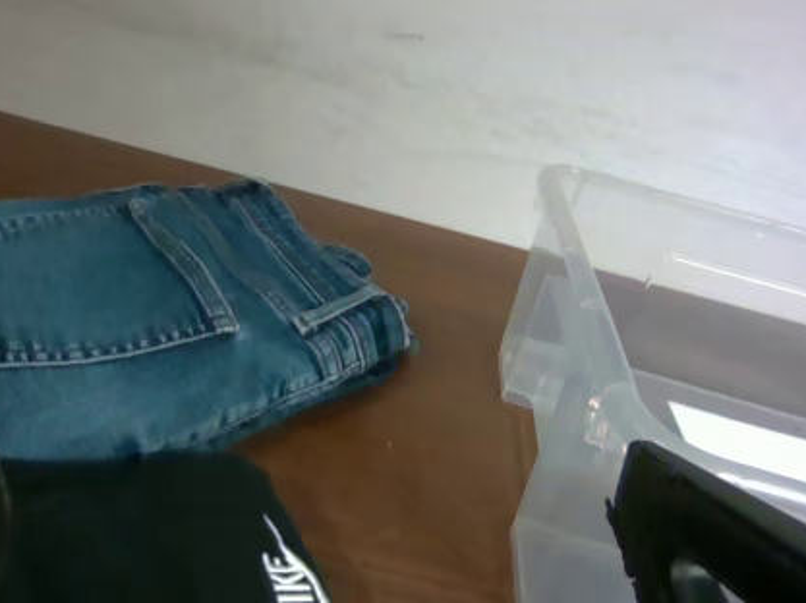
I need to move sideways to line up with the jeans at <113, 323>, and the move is 4.0 in left.
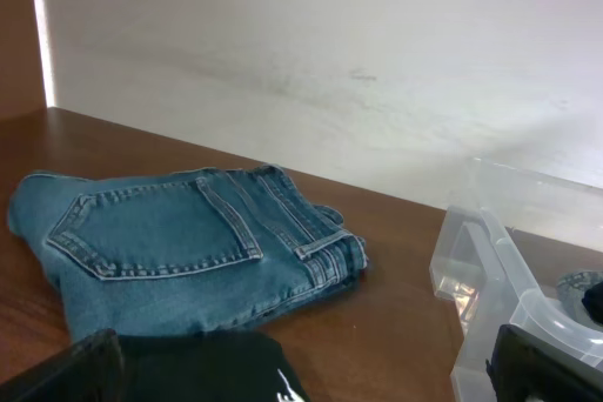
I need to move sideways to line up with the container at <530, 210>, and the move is 10.3 in right.
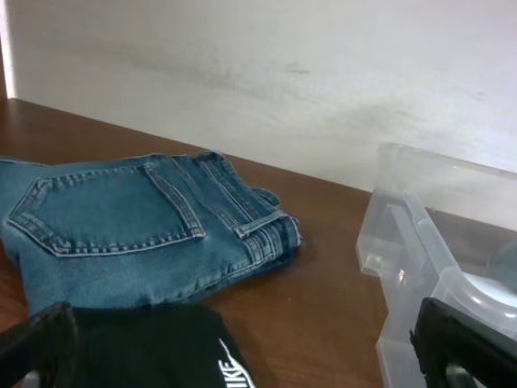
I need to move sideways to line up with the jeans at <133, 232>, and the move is 4.1 in left.
